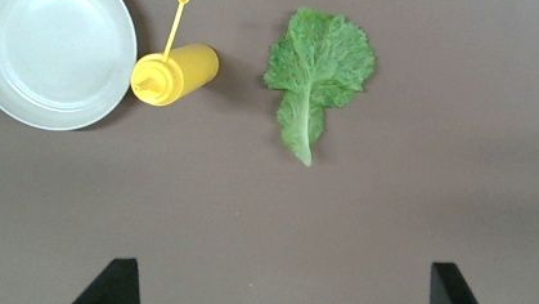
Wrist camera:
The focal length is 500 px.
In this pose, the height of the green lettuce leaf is 2.8 centimeters.
